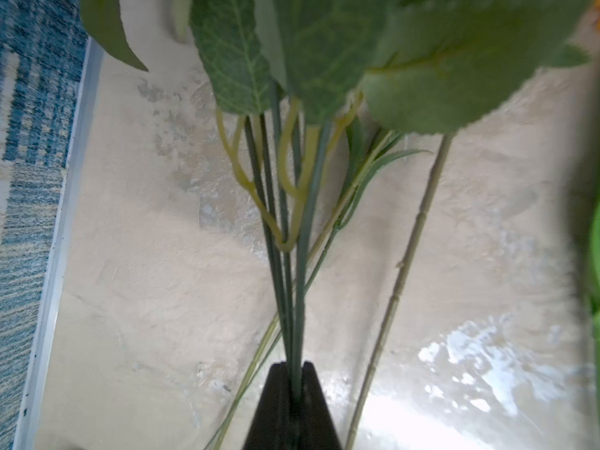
Camera-to-table at <152, 282> range? Use a full sentence.
Answer: The table at <152, 282> lies at roughly 16.6 centimetres from the camera.
What's the range from the camera to the spot at <169, 220>? Use a full sentence.
Answer: Seen from the camera, the spot at <169, 220> lies at a depth of 16.2 centimetres.
Is it the spot at <89, 284> or the spot at <592, 61> that's closer to the camera? Use a full sentence.
Answer: From the camera's viewpoint, the closer of the spot at <89, 284> and the spot at <592, 61> is the spot at <592, 61>.
Where along the depth axis is the spot at <223, 443>, counting from the camera? Use a full sentence.
Answer: The spot at <223, 443> has a depth from the camera of 16.4 centimetres.
How far away from the viewer does the spot at <122, 165> sit? Use a full sentence.
Answer: In camera coordinates, the spot at <122, 165> has a depth of 16.5 centimetres.
How far is the table at <152, 282> from the spot at <68, 332>? Use a full sentence.
Answer: Between the table at <152, 282> and the spot at <68, 332>, the distance is 7.6 centimetres.
I'm trying to figure out if the spot at <68, 332> or the spot at <412, 390> is closer to the camera. Which? Use a full sentence.
Answer: Weighing the spot at <68, 332> against the spot at <412, 390> for camera distance, the nearer is the spot at <412, 390>.
